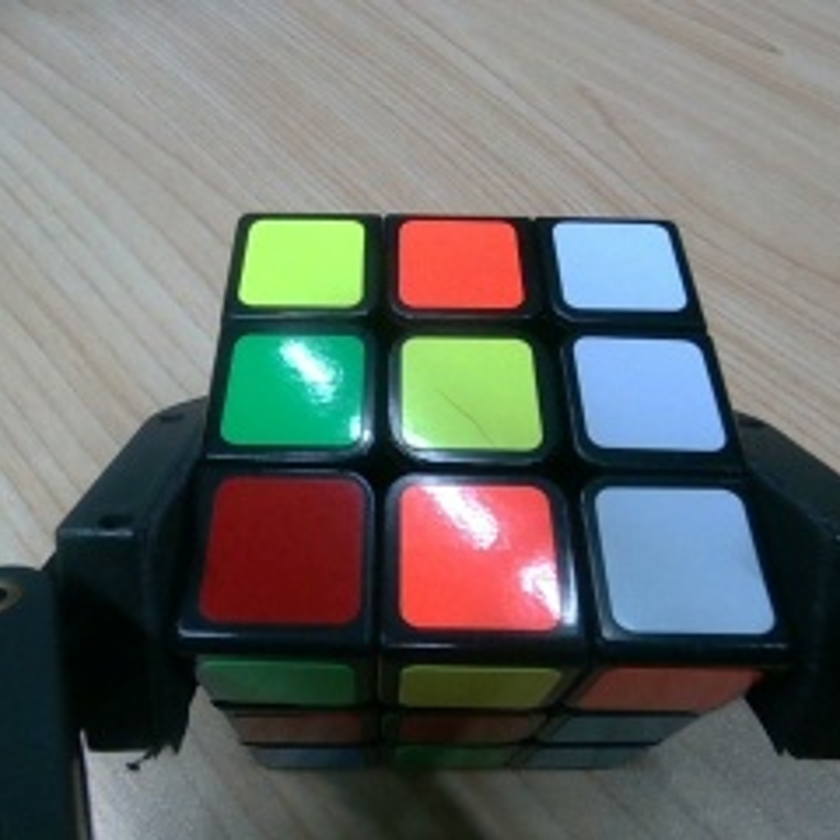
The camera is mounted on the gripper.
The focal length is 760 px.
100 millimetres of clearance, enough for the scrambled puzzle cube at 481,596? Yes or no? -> yes
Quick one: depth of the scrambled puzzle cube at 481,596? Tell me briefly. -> In this image, the depth of the scrambled puzzle cube at 481,596 is roughly 6.3 centimetres.
